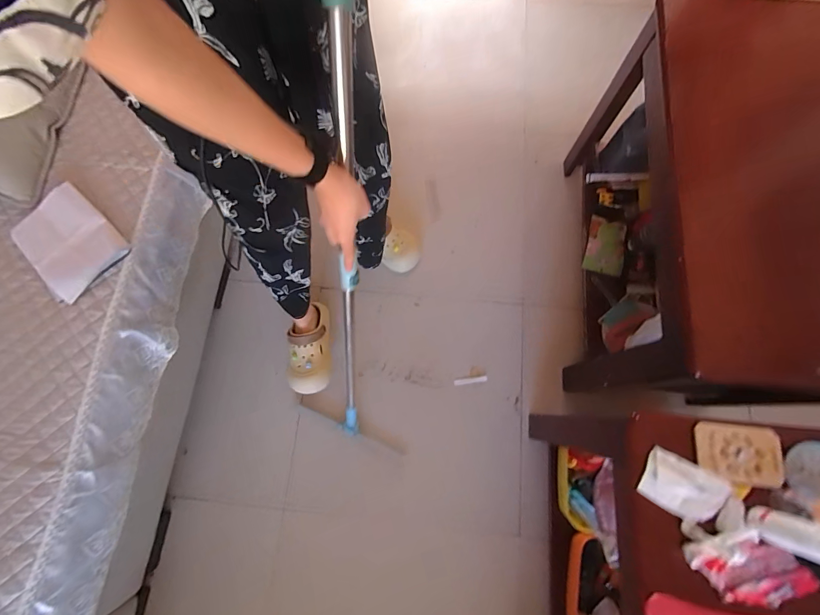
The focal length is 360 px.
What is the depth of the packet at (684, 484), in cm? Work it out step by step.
Opposite edges: (644, 468), (721, 509)
Actual size ≈ 10.9 cm
Size in the image = √((721 − 644)² + (509 − 468)²) = 87 px
Distance = focal length × actual size ÷ size in the image = 360 × 10.9 ÷ 87 = 45.1 cm
